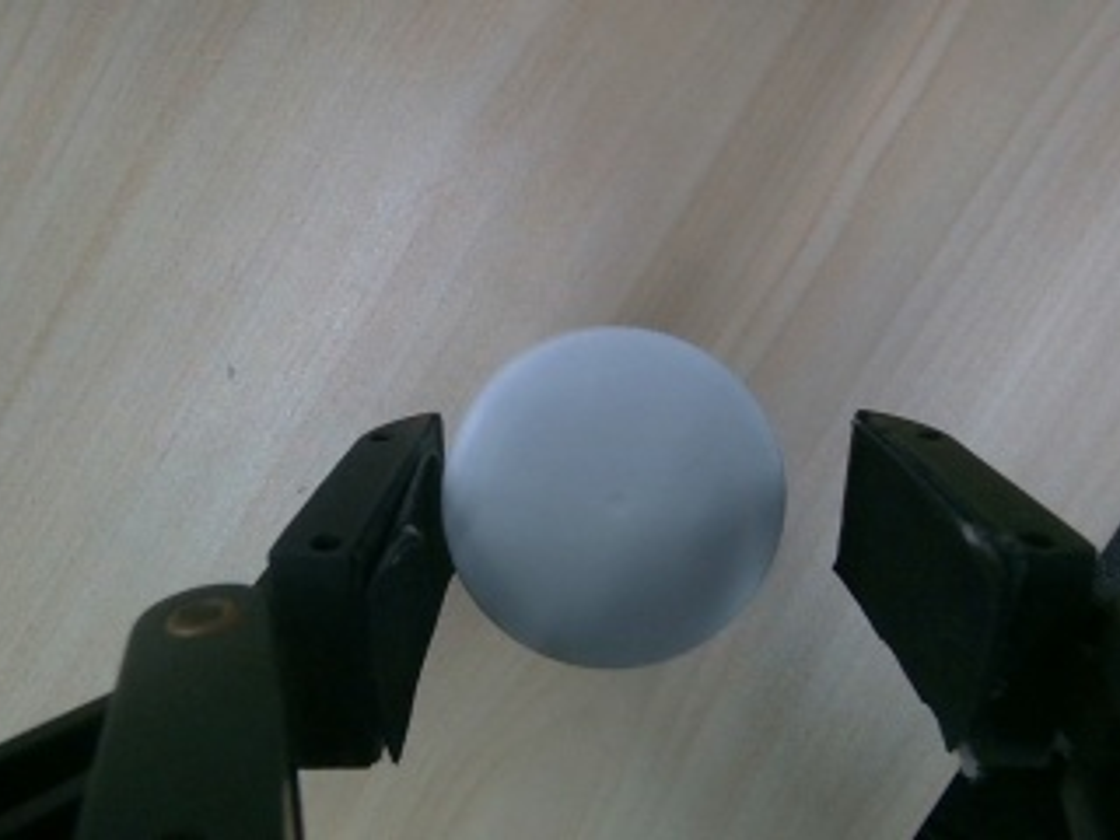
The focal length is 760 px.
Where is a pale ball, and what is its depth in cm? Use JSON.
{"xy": [614, 491], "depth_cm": 8.9}
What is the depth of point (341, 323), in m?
0.137
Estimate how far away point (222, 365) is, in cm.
13.6
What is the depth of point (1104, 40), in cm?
14.4
